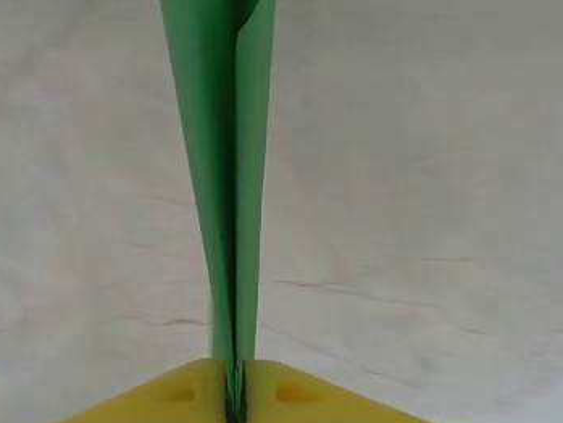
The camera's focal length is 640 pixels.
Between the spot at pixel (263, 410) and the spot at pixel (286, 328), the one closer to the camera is the spot at pixel (263, 410).
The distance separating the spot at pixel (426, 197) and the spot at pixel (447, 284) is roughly 29 millimetres.
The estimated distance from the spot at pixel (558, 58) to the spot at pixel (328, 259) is 93 millimetres.
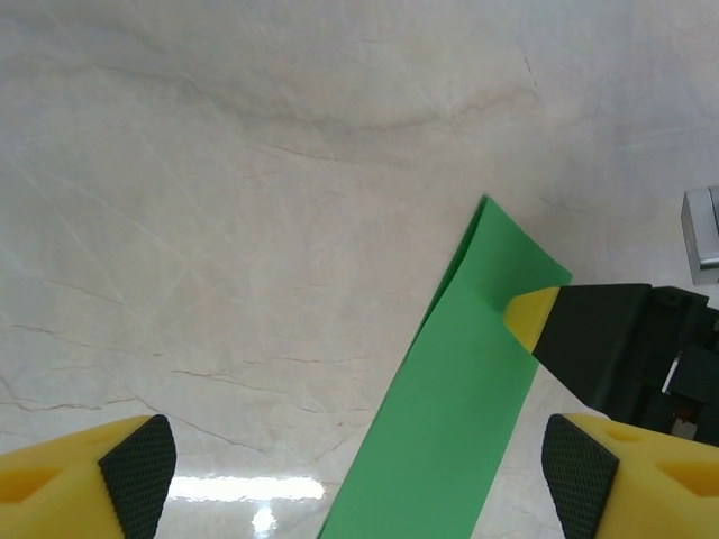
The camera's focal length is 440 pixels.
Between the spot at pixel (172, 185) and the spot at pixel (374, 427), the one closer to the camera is the spot at pixel (172, 185).
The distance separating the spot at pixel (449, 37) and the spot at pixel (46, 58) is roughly 174 millimetres.
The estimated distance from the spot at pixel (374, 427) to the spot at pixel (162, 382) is 106 millimetres.
